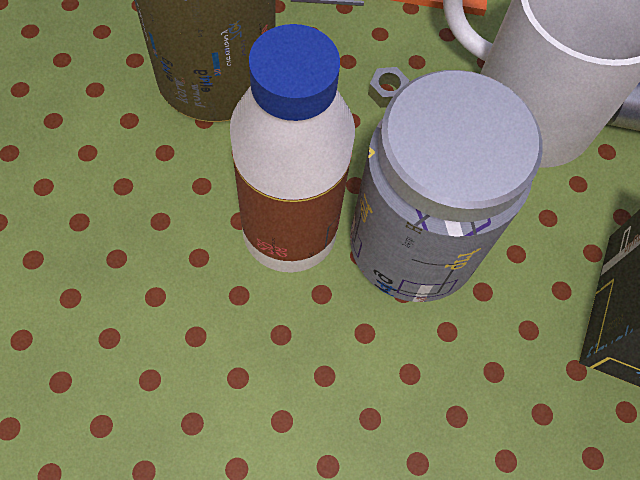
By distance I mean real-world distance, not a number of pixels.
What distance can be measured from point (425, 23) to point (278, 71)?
211 millimetres

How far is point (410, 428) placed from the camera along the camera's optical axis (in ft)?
1.009

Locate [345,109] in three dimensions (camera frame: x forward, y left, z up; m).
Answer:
(0.251, -0.009, 0.048)

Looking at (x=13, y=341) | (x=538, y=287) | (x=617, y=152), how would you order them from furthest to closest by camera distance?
(x=617, y=152) > (x=538, y=287) > (x=13, y=341)

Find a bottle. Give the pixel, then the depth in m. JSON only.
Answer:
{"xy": [291, 148], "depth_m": 0.239}

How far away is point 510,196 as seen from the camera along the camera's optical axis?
0.790 ft

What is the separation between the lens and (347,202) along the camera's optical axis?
352mm

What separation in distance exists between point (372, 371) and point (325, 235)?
6.8 centimetres

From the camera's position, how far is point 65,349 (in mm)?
314

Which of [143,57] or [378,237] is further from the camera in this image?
[143,57]

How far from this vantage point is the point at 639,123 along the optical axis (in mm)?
363

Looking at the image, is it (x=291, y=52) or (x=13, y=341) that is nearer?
(x=291, y=52)

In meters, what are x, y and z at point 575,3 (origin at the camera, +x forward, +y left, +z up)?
(0.347, -0.131, 0.121)

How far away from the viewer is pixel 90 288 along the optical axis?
0.326m

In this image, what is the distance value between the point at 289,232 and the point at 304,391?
0.250ft

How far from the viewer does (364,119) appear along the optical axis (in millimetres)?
373

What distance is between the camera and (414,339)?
0.324 metres

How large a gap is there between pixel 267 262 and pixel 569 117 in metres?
0.160
